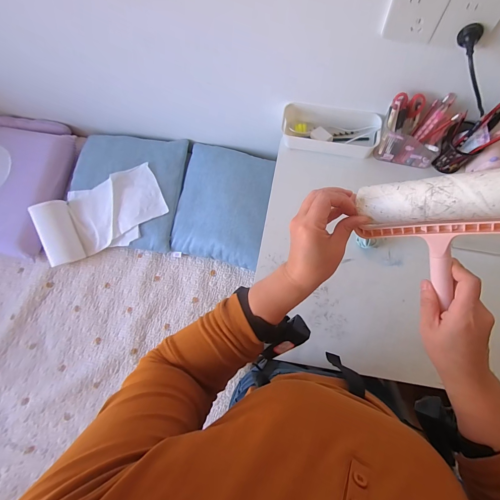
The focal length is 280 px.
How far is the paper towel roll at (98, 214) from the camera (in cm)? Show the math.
Opposite edges: (40, 241), (161, 192)
Physical span ≈ 40.9 cm
Span in pixels = √((161 - 40)² + (241 - 192)²) = 131 px
Depth = focal length × physical span / span in pixels = 280 × 40.9 / 131 = 87.4 cm
